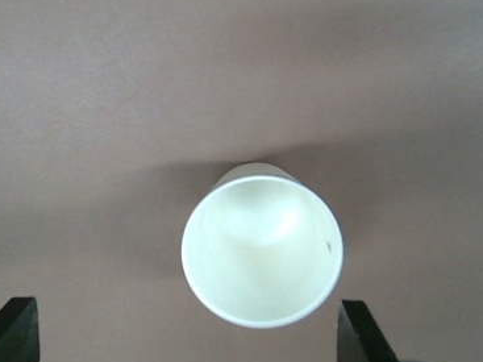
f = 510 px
How far across, left or right, is the cup from the jaws?
1. 0.036 m right 2. 0.036 m left
-> 1.
What's the z-distance of the cup from the camera?
1. 0.179 m 2. 0.057 m 3. 0.101 m 4. 0.317 m
-> 4.
